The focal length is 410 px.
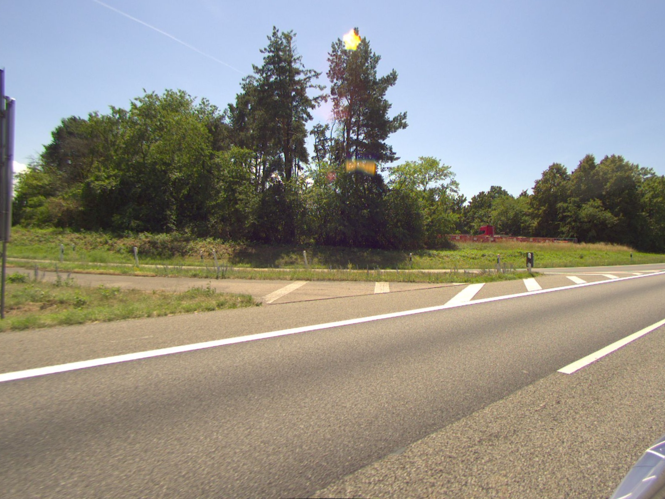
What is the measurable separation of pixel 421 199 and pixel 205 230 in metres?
19.8

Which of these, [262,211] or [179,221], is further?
[179,221]

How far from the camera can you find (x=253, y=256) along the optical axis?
29752 millimetres

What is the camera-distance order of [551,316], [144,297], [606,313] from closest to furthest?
[551,316]
[606,313]
[144,297]

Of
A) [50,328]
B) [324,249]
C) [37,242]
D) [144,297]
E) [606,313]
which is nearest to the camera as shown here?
[50,328]

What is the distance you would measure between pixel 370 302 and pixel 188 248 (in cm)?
2361

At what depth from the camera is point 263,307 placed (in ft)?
30.2

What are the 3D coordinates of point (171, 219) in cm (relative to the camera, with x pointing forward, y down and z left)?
(3712, -257, 1459)

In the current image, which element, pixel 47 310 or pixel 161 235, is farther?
pixel 161 235

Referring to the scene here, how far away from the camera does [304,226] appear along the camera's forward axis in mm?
33930

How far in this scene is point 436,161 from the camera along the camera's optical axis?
140ft

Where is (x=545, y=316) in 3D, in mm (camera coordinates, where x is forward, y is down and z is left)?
(8532, 1315, -4373)

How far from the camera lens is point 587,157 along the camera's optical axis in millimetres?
79539

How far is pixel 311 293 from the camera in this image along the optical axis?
38.0 feet

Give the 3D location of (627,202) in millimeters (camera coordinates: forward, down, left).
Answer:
(71792, -7842, -51008)

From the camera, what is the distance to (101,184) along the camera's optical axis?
36.4 m

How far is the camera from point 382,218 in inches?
1335

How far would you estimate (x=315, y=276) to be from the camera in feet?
53.2

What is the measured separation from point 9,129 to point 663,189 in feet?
292

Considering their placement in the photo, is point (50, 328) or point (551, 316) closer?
point (50, 328)

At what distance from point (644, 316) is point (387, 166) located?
98.4ft

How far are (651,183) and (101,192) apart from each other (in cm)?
8461

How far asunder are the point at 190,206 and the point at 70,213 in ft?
42.8
